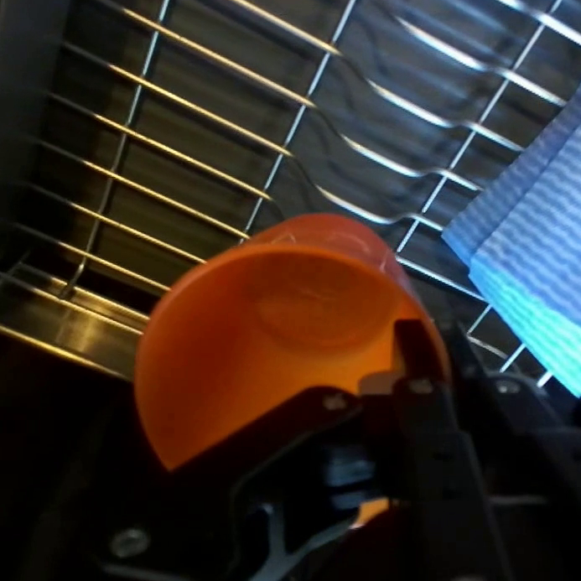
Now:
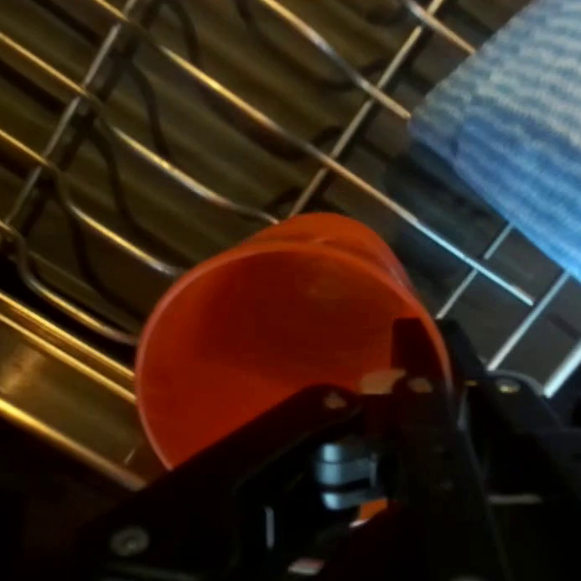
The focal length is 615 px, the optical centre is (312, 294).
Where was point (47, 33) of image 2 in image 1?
[200, 188]
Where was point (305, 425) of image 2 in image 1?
on the gripper
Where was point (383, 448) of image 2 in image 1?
on the gripper
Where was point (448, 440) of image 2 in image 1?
on the gripper
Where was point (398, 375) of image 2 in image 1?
on the gripper
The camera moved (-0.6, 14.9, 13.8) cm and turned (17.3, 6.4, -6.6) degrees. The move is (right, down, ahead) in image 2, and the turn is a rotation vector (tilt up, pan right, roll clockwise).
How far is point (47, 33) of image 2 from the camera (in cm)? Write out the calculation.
Same point in image 1: (200, 188)
Lens distortion: small
Without the rotation = (200, 188) rotated by (-17.3, -6.4, 6.6) degrees = (131, 358)
Parallax in y = 358 − 33 = 325 px
Pixels from centre = 358 − 294 = 64 px
Depth = (focal length × move down − pixels from centre × move ahead) / parallax = (615 × 14.9 − 64 × 13.8) / 325 = (9163.5 − 883.2) / 325 = 8280.3 / 325 = 25.5 cm
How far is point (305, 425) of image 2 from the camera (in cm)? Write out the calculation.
Same point in image 1: it moves with the camera, so can't triangulate
Depth by eye ≈ 11.2 cm
